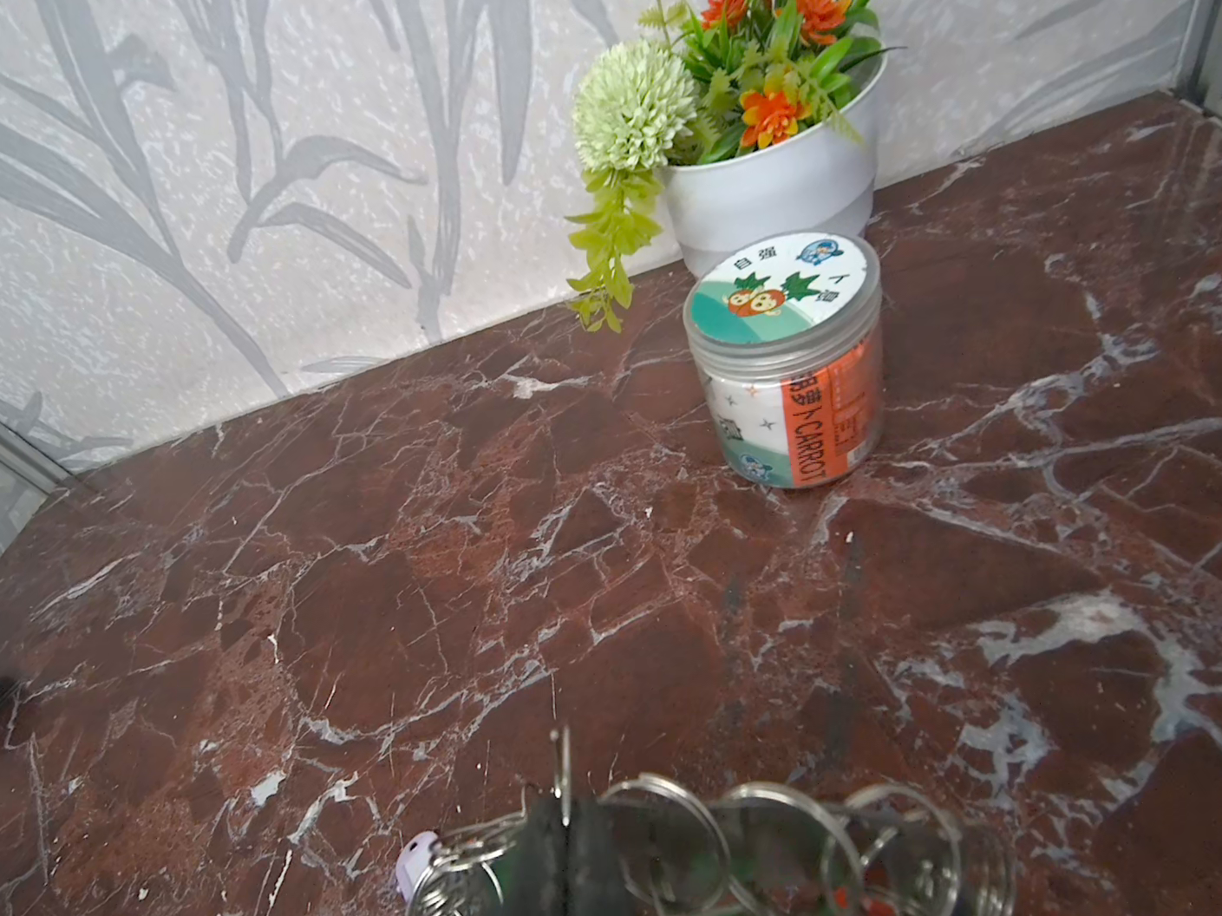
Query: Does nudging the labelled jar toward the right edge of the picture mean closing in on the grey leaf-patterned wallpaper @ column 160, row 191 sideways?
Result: no
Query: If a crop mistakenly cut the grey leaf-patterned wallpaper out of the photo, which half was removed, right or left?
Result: left
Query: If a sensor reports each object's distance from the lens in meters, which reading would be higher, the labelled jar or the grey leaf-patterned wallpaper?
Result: the grey leaf-patterned wallpaper
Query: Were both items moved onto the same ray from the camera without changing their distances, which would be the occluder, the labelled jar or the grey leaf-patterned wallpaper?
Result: the labelled jar
